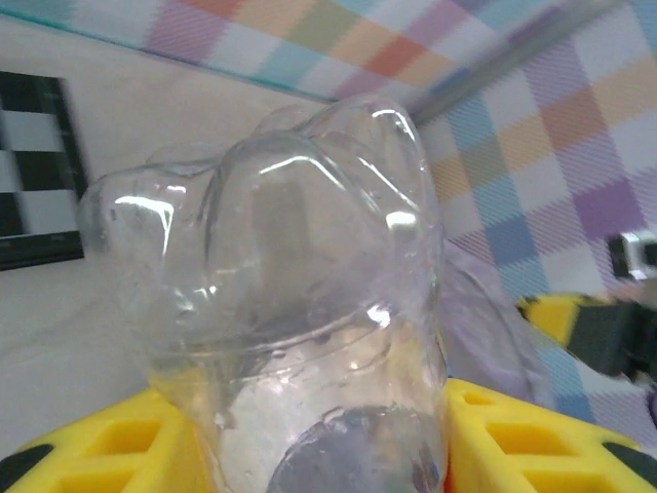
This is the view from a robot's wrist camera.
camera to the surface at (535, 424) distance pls Close to 6.9 cm.
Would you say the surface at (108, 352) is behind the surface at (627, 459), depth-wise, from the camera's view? yes
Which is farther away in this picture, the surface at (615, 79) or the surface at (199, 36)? That's the surface at (615, 79).
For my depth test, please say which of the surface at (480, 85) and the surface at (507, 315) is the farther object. The surface at (480, 85), by depth.
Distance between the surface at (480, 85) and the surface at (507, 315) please That's roughly 62.0 cm.
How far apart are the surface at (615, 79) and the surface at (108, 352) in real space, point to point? About 85.5 cm apart.
